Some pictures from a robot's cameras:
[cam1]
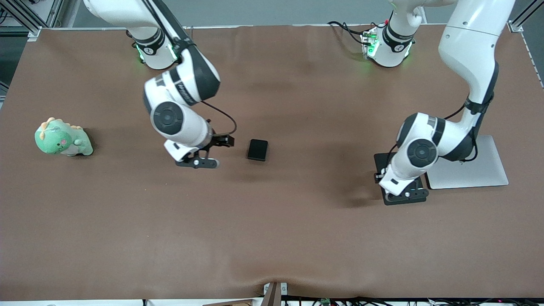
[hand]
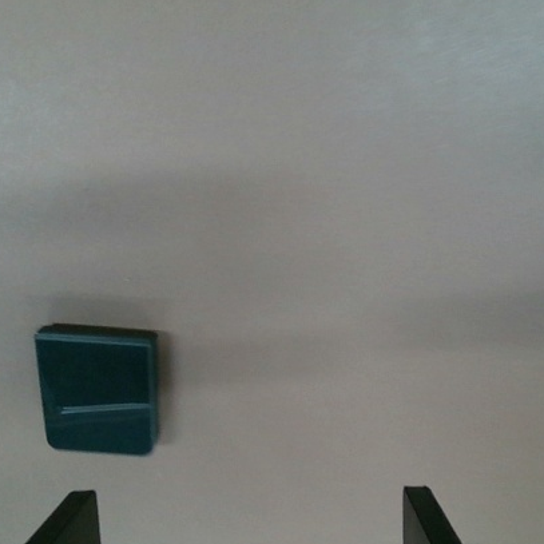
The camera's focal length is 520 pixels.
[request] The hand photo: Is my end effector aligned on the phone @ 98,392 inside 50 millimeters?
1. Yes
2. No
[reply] 2
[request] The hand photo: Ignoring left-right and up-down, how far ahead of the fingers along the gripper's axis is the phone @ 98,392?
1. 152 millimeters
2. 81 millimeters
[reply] 1
